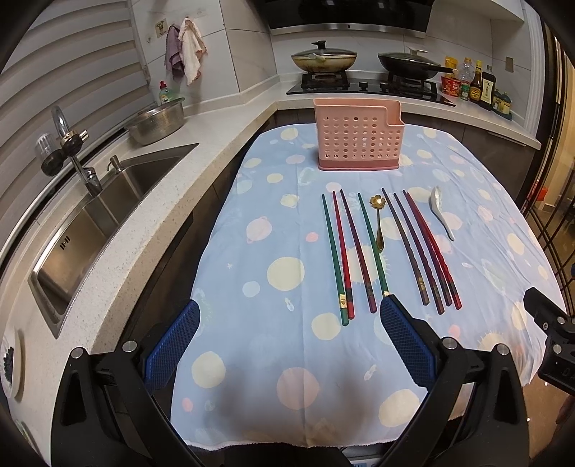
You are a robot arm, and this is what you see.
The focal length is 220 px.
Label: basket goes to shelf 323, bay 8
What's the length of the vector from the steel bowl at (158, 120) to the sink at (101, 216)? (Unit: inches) The distance is about 15.5 in.
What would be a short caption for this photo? Chopsticks on a polka-dot tablecloth
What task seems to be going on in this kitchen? Sorting chopsticks and spoons
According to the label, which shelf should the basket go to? Shelf 323
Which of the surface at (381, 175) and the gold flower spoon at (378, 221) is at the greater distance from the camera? The surface at (381, 175) is more distant.
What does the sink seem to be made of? The sink seems to be made of stainless steel.
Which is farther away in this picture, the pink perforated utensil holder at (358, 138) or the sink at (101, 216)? Looks like the sink.
